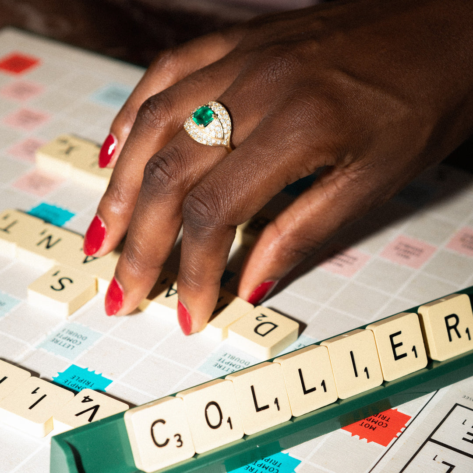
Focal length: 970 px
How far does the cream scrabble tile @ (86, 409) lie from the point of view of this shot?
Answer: Around 28.0 centimetres.
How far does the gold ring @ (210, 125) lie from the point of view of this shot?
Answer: Around 30.9 centimetres.
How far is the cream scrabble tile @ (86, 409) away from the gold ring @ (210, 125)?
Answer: Around 9.7 centimetres.
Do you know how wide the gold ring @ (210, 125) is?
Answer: Around 1.7 centimetres.
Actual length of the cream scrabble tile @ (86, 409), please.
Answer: Around 2.2 centimetres.
